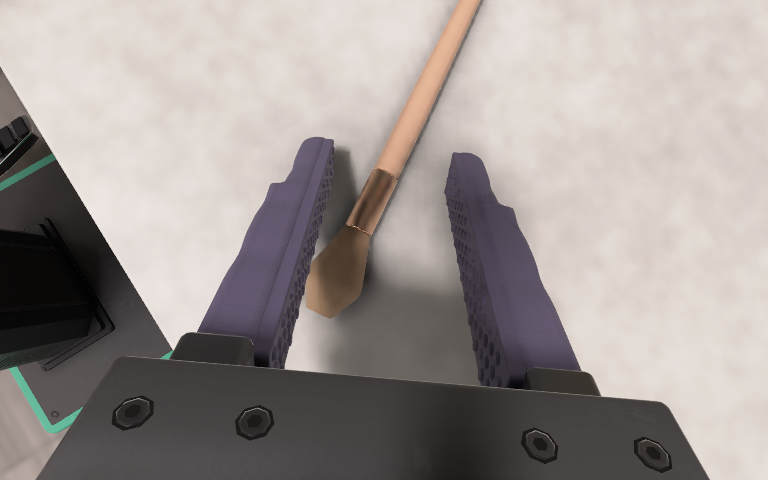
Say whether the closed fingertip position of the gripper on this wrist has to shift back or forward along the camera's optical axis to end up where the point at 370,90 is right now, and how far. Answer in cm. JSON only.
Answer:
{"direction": "forward", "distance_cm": 2.2}

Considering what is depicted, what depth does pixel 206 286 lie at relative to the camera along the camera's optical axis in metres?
0.177

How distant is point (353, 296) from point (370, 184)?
0.044m

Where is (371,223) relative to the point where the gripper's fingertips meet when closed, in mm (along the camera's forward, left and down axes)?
(5, 8, 21)

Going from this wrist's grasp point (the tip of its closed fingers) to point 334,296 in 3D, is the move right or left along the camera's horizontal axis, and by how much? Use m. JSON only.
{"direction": "left", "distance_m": 0.021}

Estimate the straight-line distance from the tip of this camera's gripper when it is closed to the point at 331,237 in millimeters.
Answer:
39

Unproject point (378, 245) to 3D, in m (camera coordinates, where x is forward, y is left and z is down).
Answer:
(0.182, 0.002, 0.002)

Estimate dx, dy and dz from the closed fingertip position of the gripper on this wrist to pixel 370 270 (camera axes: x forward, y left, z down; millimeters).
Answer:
(15, 8, 40)

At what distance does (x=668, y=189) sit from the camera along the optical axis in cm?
19.1

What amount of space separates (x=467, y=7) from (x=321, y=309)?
0.136 m

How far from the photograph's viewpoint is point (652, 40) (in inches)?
7.72

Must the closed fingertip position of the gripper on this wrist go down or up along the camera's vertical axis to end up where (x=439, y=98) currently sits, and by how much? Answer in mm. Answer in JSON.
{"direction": "up", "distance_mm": 33}

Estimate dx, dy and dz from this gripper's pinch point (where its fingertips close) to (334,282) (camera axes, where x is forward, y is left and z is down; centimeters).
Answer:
(0.0, 2.1, 4.4)

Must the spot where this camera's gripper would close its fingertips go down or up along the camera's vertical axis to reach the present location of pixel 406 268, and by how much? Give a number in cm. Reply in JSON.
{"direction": "down", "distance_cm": 3.9}

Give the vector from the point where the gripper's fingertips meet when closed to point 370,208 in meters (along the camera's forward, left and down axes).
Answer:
(0.005, 0.008, 0.016)

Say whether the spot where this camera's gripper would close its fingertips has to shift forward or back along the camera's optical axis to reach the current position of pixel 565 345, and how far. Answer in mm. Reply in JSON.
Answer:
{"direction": "back", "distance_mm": 79}

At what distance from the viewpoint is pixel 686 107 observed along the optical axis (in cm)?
19.4

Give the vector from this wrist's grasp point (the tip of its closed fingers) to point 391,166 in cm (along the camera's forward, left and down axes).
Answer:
(0.7, 0.0, -0.1)

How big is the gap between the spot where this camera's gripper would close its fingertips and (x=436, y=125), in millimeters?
36
